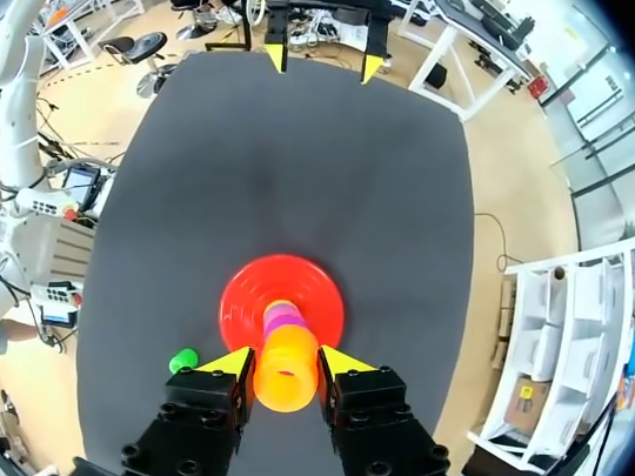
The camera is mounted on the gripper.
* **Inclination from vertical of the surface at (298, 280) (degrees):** 87°
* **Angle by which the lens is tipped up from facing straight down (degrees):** 15°
